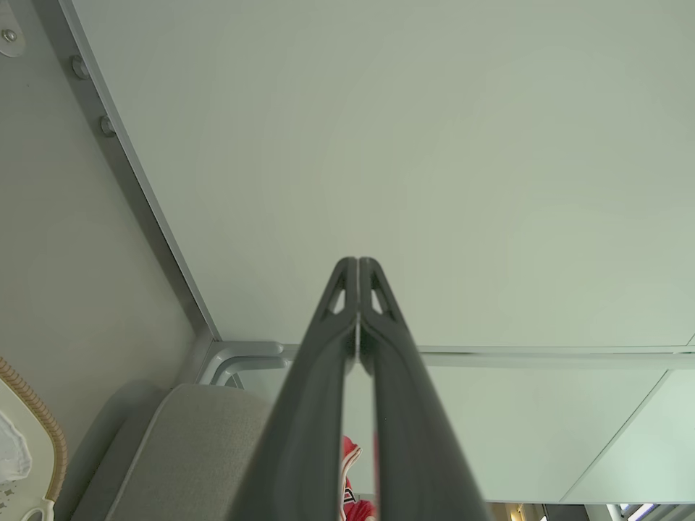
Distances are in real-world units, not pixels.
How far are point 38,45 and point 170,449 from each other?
2.172 feet

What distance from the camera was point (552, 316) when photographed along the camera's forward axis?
77.0 cm

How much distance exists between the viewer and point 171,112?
0.546 metres

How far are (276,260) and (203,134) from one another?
0.277m

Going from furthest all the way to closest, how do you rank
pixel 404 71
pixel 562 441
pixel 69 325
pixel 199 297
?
1. pixel 562 441
2. pixel 199 297
3. pixel 69 325
4. pixel 404 71

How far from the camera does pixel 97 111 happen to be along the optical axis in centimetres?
60.4

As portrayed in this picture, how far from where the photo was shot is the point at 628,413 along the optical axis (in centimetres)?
98.9

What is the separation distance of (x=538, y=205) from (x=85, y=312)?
796 mm

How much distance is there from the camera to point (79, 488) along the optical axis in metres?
0.567

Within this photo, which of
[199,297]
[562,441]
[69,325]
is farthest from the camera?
[562,441]

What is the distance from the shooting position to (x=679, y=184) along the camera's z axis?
547mm

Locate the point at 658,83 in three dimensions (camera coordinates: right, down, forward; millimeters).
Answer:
(430, -244, 458)

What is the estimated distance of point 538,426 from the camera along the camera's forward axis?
105.5 centimetres

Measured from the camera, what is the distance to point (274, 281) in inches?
29.97

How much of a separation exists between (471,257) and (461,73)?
0.338m

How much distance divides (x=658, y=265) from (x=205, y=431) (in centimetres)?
88.8

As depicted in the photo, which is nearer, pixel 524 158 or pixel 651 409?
pixel 524 158

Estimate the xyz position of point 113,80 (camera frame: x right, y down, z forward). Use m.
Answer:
(-0.362, -0.279, 0.521)

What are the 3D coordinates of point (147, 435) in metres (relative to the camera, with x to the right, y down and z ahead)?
(-0.343, 0.301, 0.599)

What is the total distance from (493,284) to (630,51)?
1.441 ft

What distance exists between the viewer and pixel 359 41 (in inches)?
18.37

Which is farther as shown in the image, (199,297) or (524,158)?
(199,297)
